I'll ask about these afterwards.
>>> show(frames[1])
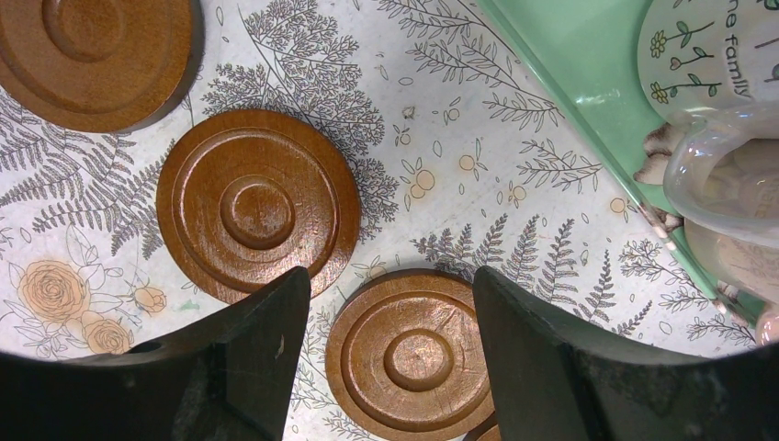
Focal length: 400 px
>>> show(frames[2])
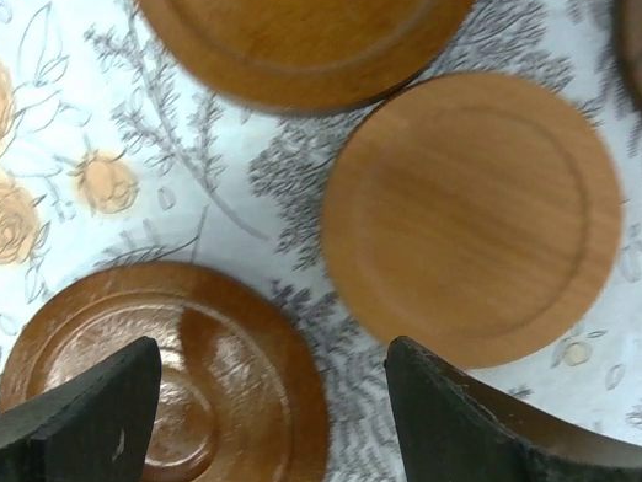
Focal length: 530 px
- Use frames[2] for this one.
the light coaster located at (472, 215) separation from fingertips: 7.2 centimeters
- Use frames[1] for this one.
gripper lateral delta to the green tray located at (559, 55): 8.5 centimeters to the right
